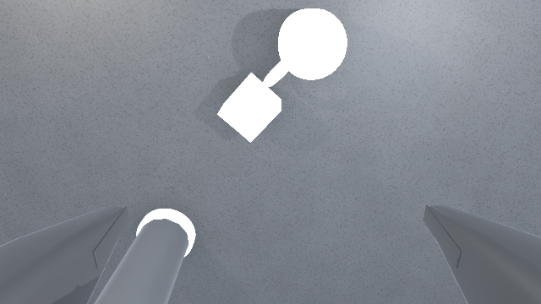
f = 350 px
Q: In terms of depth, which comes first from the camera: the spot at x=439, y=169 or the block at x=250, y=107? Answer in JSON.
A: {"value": "block at x=250, y=107"}
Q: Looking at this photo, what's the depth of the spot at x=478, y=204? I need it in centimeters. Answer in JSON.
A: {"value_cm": 53.9}
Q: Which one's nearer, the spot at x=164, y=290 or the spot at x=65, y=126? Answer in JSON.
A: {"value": "spot at x=164, y=290"}
